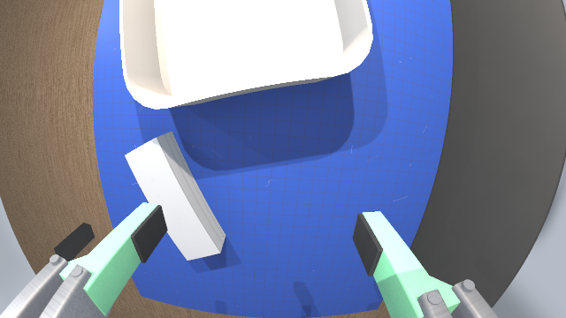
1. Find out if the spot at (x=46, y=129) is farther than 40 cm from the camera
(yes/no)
yes
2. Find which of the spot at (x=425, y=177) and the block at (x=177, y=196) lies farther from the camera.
the spot at (x=425, y=177)
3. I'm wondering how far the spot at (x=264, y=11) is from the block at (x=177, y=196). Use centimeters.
approx. 23 cm
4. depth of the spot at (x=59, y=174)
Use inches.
approx. 46 in
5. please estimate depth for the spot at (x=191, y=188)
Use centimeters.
approx. 23 cm
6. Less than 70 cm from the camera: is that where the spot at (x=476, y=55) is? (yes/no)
yes
